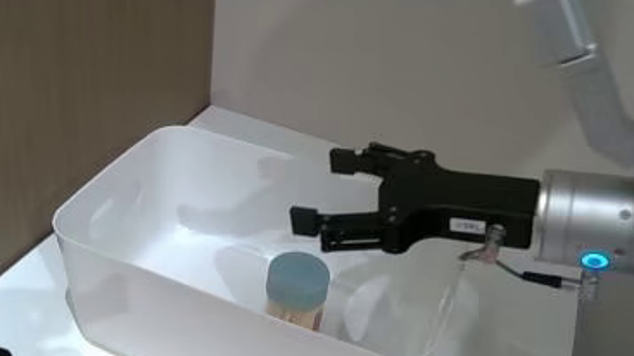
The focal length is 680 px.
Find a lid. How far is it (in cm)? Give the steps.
Location: (297, 284)
Edges: (266, 281), (329, 281)
Apparent size = 329 - 266 = 63 px
Physical size ~ 5.0 cm
Depth = focal length * physical size / apparent size = 680 * 5.0 / 63 = 54.0 cm
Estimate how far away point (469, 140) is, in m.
0.805
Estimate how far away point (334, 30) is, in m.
0.811
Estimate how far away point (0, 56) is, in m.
0.546
